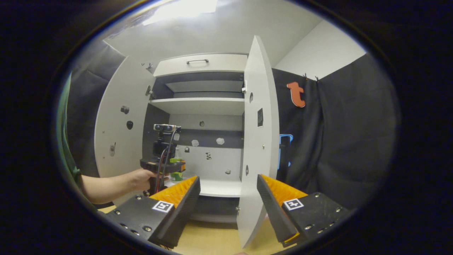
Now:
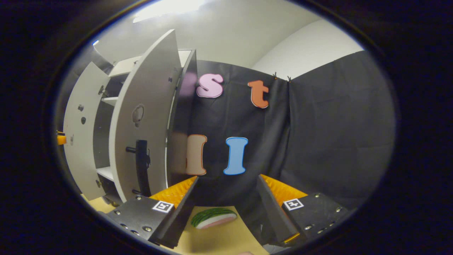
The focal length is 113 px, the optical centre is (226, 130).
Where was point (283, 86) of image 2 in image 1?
[314, 86]
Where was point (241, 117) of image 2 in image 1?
[286, 116]
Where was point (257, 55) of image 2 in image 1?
[279, 55]
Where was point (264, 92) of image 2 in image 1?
[300, 93]
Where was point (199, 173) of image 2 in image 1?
hidden
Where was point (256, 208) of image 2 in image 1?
hidden
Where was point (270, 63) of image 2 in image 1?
[294, 63]
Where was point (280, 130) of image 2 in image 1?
[316, 127]
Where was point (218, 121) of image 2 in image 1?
hidden
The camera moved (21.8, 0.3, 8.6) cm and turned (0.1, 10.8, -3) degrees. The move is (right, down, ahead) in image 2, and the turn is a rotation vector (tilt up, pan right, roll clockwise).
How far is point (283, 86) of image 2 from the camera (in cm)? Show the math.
In image 1: (314, 86)
Lens distortion: too large to triangulate
Estimated depth ≈ 90.9 cm
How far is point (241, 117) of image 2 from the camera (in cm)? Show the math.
In image 1: (286, 116)
Lens distortion: too large to triangulate
Estimated depth ≈ 81.6 cm
